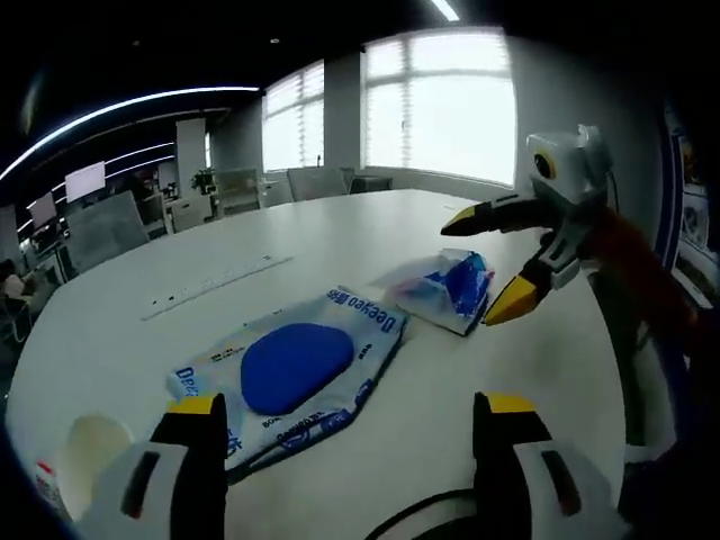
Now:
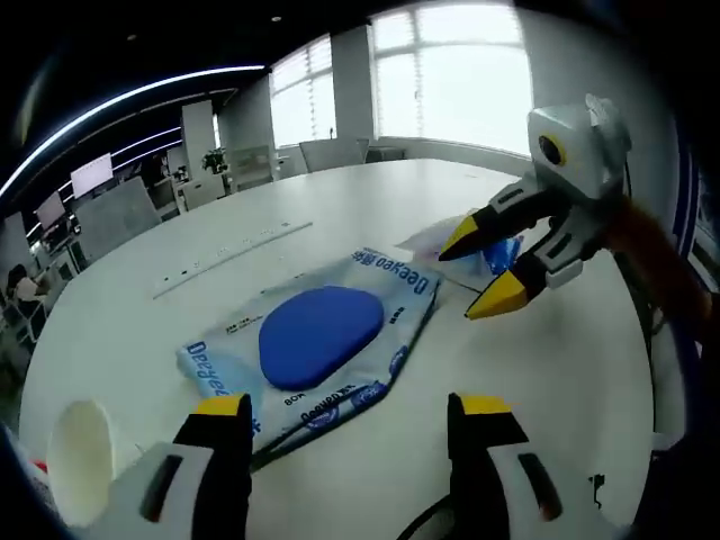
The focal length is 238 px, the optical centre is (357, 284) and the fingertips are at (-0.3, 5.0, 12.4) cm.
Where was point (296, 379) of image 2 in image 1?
[273, 405]
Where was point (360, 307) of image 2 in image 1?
[332, 343]
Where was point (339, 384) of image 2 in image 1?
[311, 410]
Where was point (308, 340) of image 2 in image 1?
[284, 371]
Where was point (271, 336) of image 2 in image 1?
[252, 366]
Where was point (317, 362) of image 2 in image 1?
[292, 391]
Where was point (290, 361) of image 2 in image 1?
[269, 389]
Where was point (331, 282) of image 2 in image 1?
[306, 320]
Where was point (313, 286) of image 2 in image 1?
[290, 321]
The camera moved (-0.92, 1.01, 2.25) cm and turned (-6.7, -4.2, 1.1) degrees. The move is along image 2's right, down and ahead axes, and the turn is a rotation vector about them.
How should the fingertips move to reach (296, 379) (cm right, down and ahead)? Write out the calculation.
In image 1: (273, 405)
Lens distortion: too large to triangulate
Depth by eye: about 14.1 cm
Right of the camera: about -3.9 cm
Down from the camera: about 6.1 cm
From the fingertips = (right, down, depth) - fingertips = (-3.9, 6.1, 14.1) - (-0.3, 5.0, 12.4) = (-3.6, 1.1, 1.7) cm
Would closing now pinch that exact spot? no
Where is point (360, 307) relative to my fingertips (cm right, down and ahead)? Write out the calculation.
In image 1: (332, 343)
Lens distortion: small
With the camera's turn undone = (332, 343) rotated by (6.7, 4.2, -1.1) degrees = (351, 314)
Shift in x = 351 - 360 = -9 px, too small to triangulate
Depth by eye: about 19.4 cm
Right of the camera = (x - centre x) * depth / focal length = (360 - 357) * 19.4 / 238 = 0.2 cm
Down from the camera = (y - centre y) * depth / focal length = (307 - 284) * 19.4 / 238 = 1.9 cm
From the fingertips = (right, down, depth) - fingertips = (0.2, 1.9, 19.4) - (-0.3, 5.0, 12.4) = (0.5, -3.1, 7.0) cm
Would closing now pinch that exact spot? no
